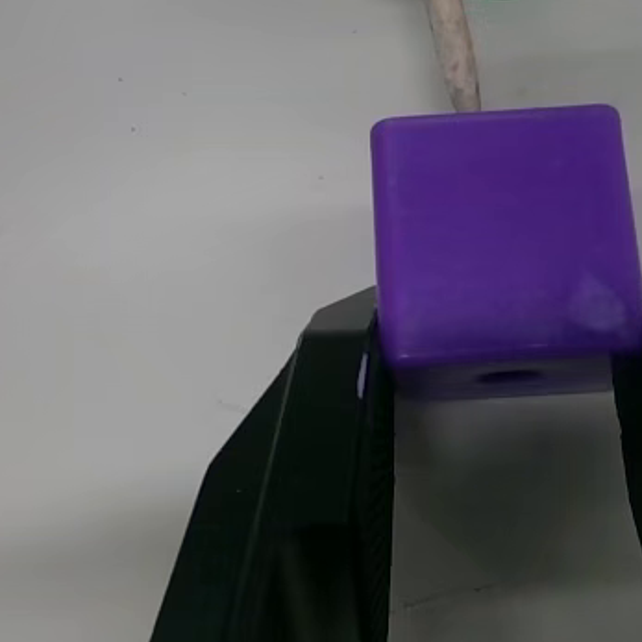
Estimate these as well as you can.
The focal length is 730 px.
### What's the grasp width for the purple cube at (507, 241)? Use cm. Roughly is fine.
3 centimeters

